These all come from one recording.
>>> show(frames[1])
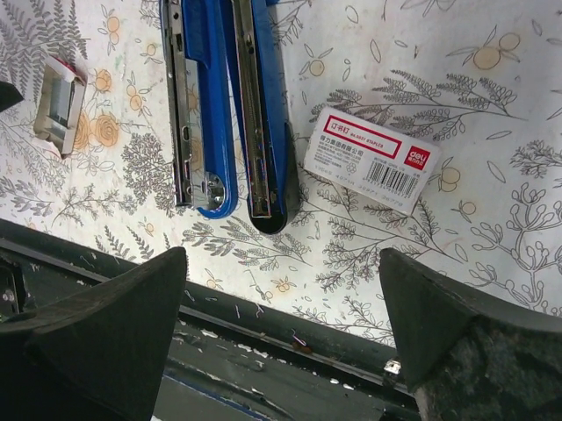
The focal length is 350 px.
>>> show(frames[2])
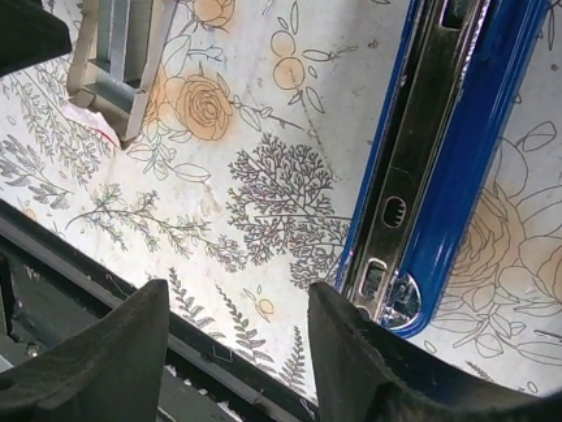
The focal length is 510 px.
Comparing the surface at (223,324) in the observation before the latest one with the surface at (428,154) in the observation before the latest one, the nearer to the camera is the surface at (428,154) in the observation before the latest one.
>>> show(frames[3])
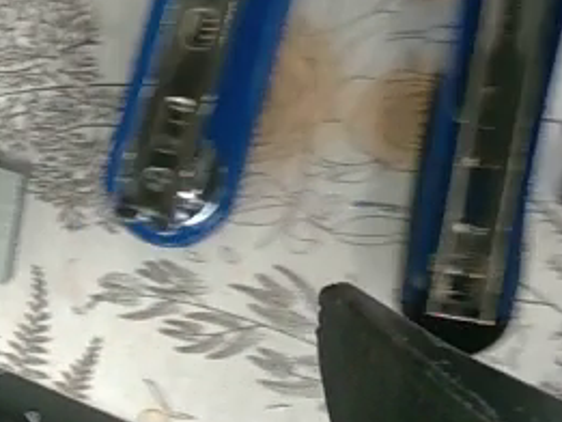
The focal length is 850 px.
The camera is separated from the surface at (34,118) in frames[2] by 27.0 cm.
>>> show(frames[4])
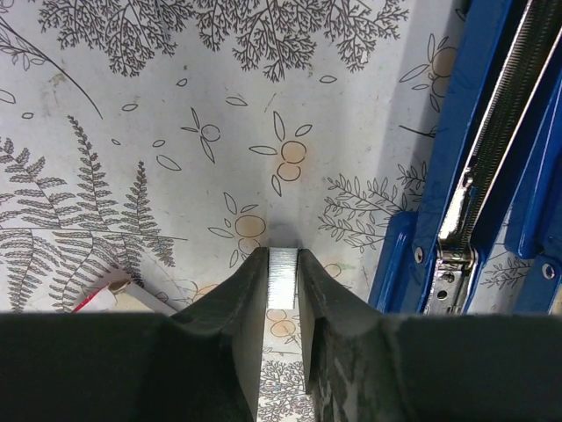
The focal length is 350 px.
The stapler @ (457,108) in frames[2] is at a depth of 13.2 cm.
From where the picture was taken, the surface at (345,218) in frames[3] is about 23.2 cm away.
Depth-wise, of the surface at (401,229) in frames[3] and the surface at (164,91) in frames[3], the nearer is the surface at (164,91) in frames[3].
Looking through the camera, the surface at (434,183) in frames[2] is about 14.3 cm away.
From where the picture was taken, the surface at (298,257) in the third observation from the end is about 20.8 cm away.
